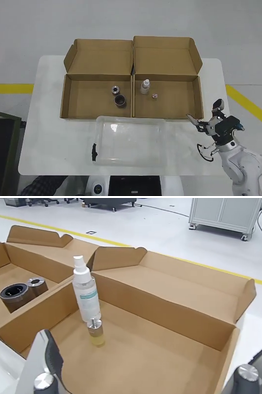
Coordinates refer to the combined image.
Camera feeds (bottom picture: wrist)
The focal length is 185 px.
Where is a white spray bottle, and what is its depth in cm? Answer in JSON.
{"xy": [85, 291], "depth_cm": 32.8}
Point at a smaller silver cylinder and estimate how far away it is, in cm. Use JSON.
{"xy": [36, 285], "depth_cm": 39.2}
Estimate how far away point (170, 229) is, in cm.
293.5
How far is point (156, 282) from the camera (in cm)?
43.1
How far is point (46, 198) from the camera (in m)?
3.920
